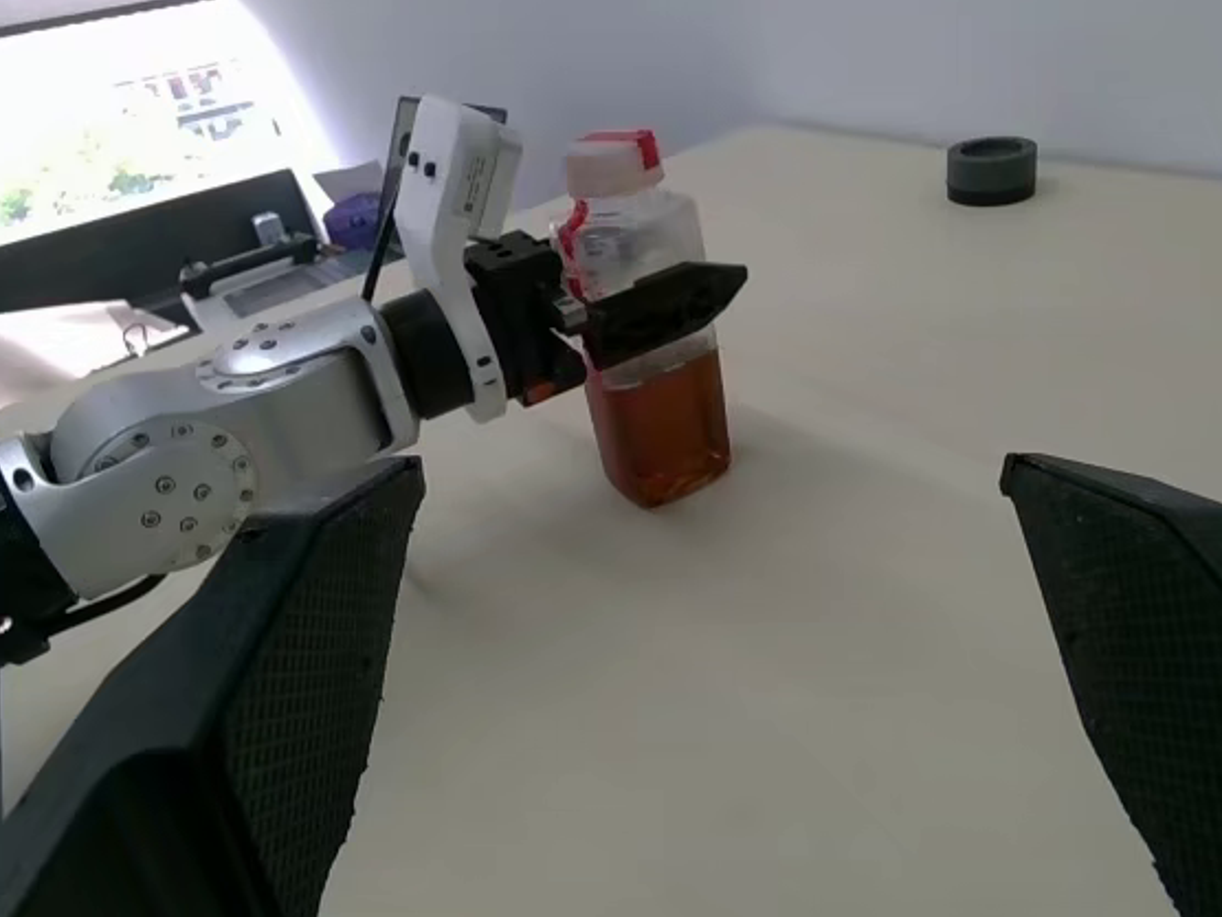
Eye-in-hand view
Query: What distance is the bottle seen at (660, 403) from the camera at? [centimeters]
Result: 35.5 cm
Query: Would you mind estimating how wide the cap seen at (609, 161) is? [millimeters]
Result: 24 mm
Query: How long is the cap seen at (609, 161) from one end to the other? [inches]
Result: 1.4 in
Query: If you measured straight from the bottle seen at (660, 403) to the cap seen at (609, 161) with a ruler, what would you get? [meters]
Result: 0.098 m
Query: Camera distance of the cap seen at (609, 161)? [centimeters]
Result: 32.1 cm
